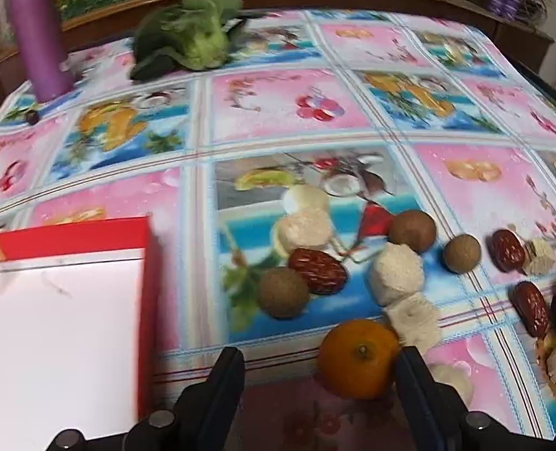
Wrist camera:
lens-to-spot at pixel <545, 174> distance ... 9.0 inches
the spot at pixel <231, 98> depth (from camera) ... 11.3 inches
d(the spot at pixel <247, 260>, the spot at pixel <254, 79>) ... 8.4 inches
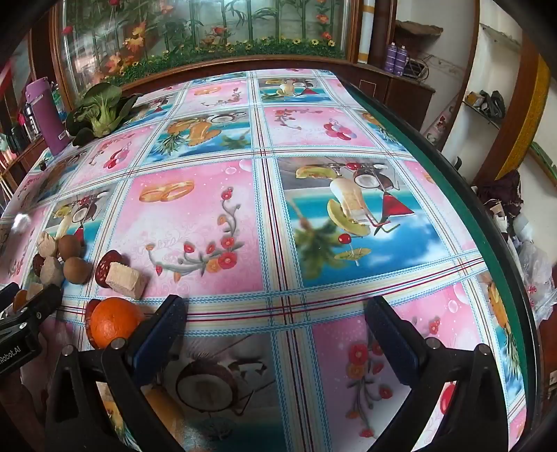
lens-to-spot at pixel <311, 138> distance ... 8.6 inches
the spot at pixel <169, 115> depth (from camera) ... 11.1 inches
d(the spot at pixel <271, 408>, the spot at pixel <169, 115>) ... 15.3 inches
